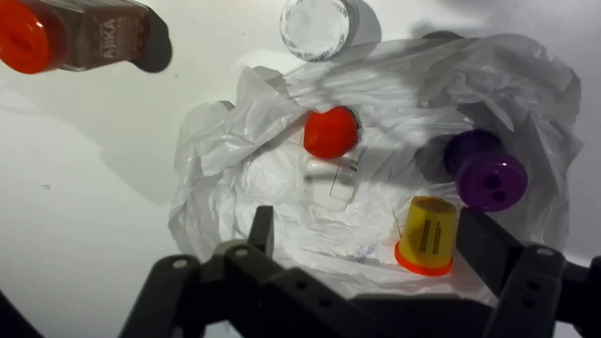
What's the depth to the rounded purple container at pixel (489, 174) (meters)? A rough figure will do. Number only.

0.24

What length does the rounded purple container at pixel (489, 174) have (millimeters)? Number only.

69

